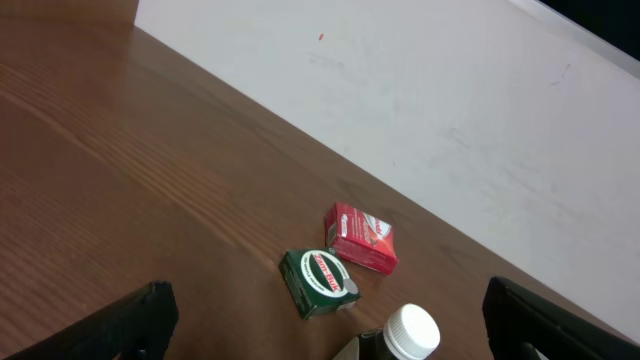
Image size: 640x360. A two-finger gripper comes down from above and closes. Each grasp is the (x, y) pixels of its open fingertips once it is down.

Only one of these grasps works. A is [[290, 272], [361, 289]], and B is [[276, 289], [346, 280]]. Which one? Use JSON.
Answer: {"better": "B", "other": "finger_hits_object"}

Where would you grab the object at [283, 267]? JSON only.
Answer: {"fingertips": [[276, 276], [356, 305]]}

